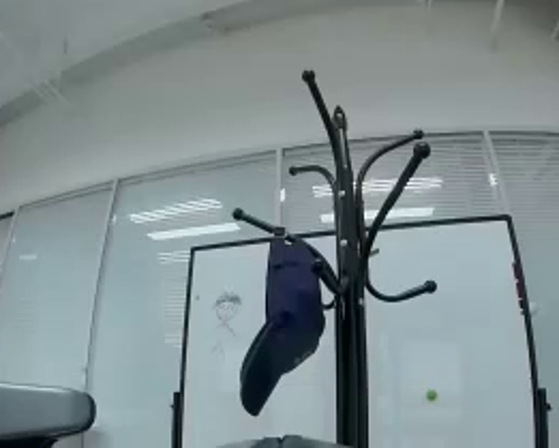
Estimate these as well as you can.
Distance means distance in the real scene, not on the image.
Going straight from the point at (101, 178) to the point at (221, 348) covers 5 feet.
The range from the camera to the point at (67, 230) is 6 feet.
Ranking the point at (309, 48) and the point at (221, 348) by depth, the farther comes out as the point at (309, 48).
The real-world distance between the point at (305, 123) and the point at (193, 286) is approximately 3 feet.
